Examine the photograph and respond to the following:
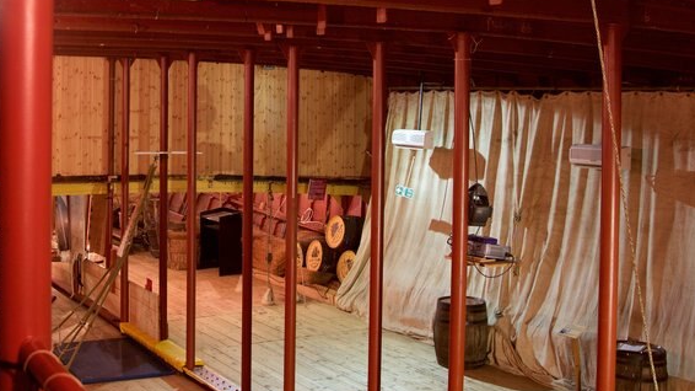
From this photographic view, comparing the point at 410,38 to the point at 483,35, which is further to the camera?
the point at 410,38

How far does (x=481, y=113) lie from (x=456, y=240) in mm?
5721

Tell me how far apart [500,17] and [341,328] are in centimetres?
682

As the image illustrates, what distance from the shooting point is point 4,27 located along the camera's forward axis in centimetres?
145

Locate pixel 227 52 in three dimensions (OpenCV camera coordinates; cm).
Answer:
(-137, -165, 933)

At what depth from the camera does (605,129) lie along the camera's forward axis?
479cm

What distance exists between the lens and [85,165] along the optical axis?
1193 centimetres

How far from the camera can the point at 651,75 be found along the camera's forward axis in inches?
374

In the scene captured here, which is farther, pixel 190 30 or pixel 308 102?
pixel 308 102

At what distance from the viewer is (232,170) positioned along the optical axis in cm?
1326

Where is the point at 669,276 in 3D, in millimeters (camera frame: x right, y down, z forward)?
(3295, 816, 9116)

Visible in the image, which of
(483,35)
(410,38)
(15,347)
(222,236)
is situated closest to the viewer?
(15,347)

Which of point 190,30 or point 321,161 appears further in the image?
point 321,161

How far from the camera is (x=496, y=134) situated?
36.7ft

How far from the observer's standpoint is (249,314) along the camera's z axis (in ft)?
27.2

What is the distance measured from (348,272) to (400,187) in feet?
6.13

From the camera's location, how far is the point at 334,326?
12048 mm

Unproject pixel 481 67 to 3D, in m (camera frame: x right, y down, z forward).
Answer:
(1.54, -1.50, 9.82)

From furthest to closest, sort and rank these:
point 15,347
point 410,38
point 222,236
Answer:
point 222,236
point 410,38
point 15,347

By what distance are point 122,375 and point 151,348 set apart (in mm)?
990

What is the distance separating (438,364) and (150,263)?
7.66 m

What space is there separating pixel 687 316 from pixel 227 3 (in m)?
5.85

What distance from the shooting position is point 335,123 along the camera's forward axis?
1421 centimetres
